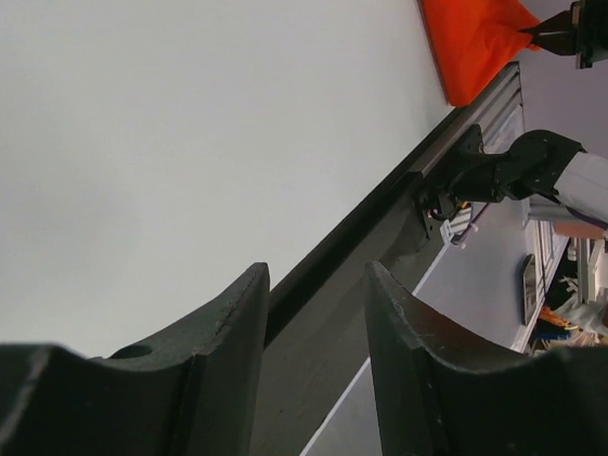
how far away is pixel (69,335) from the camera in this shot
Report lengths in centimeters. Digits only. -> 24.2
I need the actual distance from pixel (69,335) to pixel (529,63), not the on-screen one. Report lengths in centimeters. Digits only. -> 78.0
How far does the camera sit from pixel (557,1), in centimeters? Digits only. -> 63.0
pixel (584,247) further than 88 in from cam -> No
